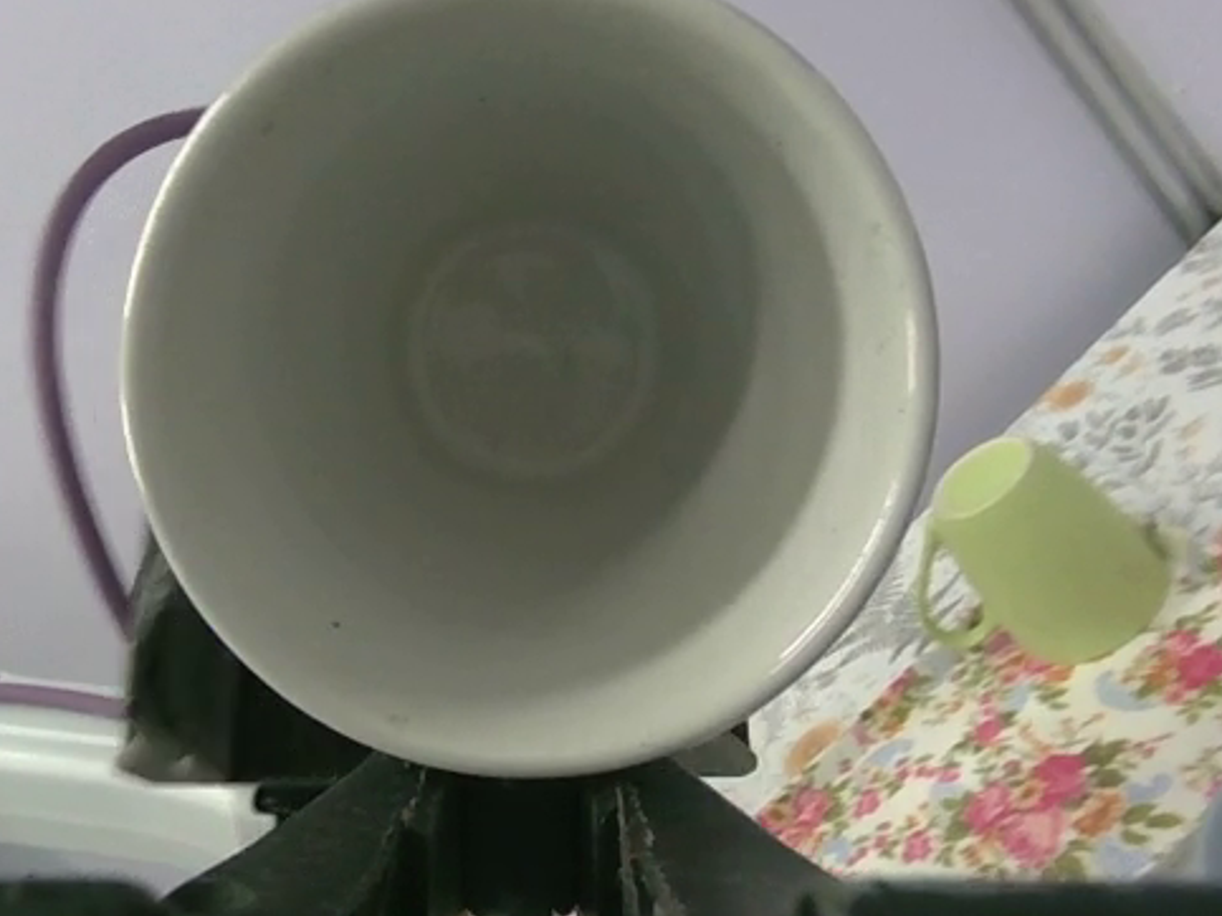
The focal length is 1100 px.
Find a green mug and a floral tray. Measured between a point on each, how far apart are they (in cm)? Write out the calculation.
Green mug: pixel (1066, 568), depth ≈ 52.3 cm
Floral tray: pixel (1020, 770), depth ≈ 53.3 cm
Offset in the image plane ≈ 10.1 cm
Depth offset = 53.3 - 52.3 = 1.0 cm
Distance = √(offset in the image plane² + depth offset²) = √(10.1² + 1.0²) = 10.1 cm
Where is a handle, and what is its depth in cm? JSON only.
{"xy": [939, 631], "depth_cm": 64.8}
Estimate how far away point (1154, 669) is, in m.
0.52
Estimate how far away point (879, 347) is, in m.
0.10
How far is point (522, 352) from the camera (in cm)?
13.2
